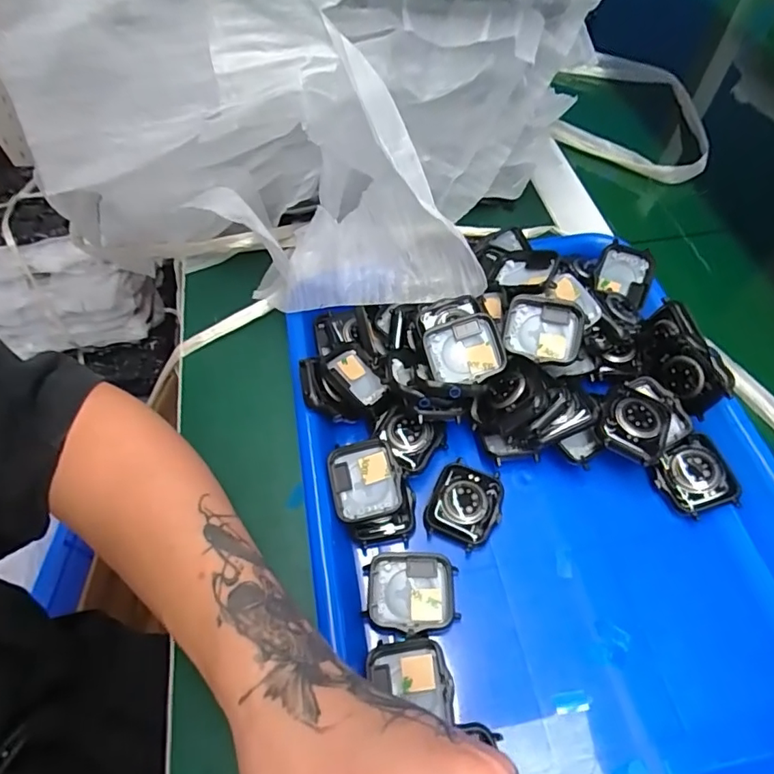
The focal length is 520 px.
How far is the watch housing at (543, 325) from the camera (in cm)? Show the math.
Edge pixels: (502, 330), (584, 329)
Actual size ≈ 4.7 cm
Size in pixels = √((584 − 502)² + (330 − 329)²) = 82 px
Depth = focal length × actual size ÷ size in pixels = 520 × 4.7 ÷ 82 = 29.8 cm
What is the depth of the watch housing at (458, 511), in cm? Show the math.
Edge pixels: (482, 472), (452, 541)
Actual size ≈ 4.2 cm
Size in pixels = √((482 − 452)² + (541 − 472)²) = 75 px
Depth = focal length × actual size ÷ size in pixels = 520 × 4.2 ÷ 75 = 29.1 cm
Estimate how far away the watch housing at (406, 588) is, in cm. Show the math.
Edge pixels: (367, 592), (454, 592)
Actual size ≈ 4.5 cm
Size in pixels = 454 − 367 = 87 px
Depth = focal length × actual size ÷ size in pixels = 520 × 4.5 ÷ 87 = 26.9 cm
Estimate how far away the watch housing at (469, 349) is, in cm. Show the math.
Edge pixels: (428, 363), (499, 341)
Actual size ≈ 4.2 cm
Size in pixels = √((499 − 428)² + (363 − 341)²) = 74 px
Depth = focal length × actual size ÷ size in pixels = 520 × 4.2 ÷ 74 = 29.5 cm
